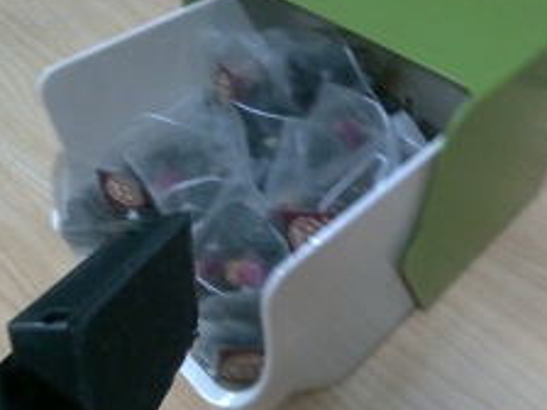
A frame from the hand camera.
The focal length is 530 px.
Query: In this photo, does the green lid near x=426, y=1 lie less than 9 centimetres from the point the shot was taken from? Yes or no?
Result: no
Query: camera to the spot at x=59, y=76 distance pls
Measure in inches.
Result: 8.6 inches or so.
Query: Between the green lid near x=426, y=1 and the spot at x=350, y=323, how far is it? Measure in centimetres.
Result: Just about 13.6 centimetres.
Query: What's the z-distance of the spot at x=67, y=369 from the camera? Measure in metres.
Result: Looks like 0.065 metres.
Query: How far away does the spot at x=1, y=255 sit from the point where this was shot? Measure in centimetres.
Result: About 30.5 centimetres.
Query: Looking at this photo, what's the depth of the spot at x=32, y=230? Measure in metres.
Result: Somewhere near 0.315 metres.
